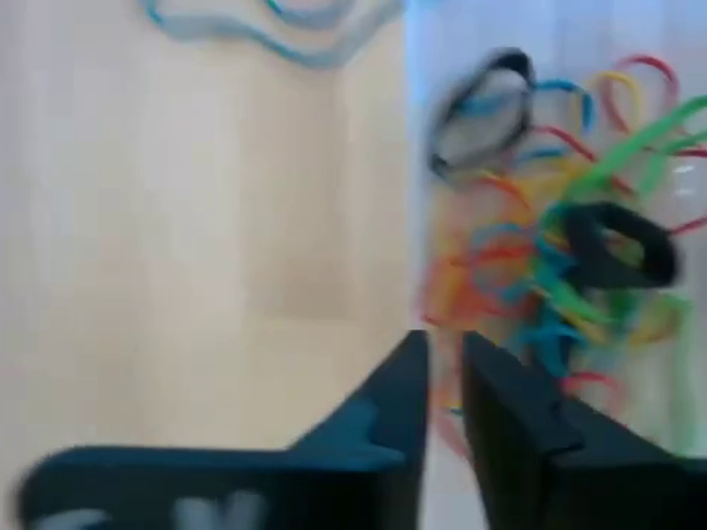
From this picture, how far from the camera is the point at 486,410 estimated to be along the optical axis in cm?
7.9

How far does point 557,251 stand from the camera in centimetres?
18.5

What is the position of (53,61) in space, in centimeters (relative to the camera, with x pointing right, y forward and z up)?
(-13.0, 21.5, 8.9)

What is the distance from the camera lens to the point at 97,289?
21.6 cm

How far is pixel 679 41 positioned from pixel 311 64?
160 millimetres

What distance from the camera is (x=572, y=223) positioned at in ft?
0.59

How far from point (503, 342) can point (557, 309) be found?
0.101 ft

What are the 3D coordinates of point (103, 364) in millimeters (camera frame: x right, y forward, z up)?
(-110, 217, -44)

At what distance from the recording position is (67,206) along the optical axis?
0.709 ft

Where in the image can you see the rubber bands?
[573,252]

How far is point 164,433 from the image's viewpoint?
21.6 cm

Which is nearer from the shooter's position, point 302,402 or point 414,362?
point 414,362

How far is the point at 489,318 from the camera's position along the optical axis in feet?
0.67

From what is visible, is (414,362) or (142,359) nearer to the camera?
(414,362)

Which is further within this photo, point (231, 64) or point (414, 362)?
point (231, 64)

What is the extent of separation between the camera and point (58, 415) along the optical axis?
0.717 feet

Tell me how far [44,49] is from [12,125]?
1.42 inches

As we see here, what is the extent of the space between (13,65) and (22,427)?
0.523 ft
